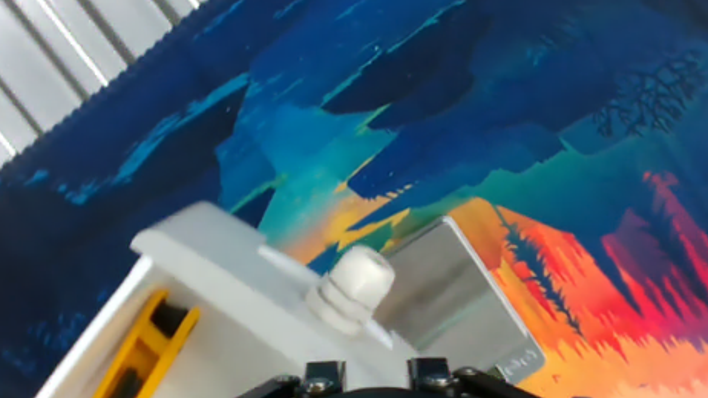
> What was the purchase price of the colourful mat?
The price of the mat cannot be determined from the photo.
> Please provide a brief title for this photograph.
White Container on a Colourful Mat
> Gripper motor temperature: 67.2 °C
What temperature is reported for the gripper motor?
67.2 °C
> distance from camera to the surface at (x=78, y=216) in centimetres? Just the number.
44.6
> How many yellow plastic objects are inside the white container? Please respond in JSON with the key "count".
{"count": 1}
